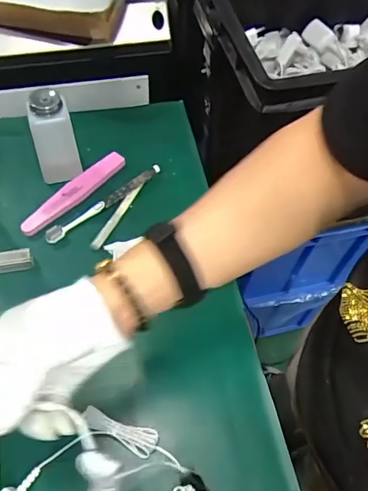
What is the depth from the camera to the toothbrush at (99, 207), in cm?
59.1
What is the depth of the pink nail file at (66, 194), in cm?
59.7
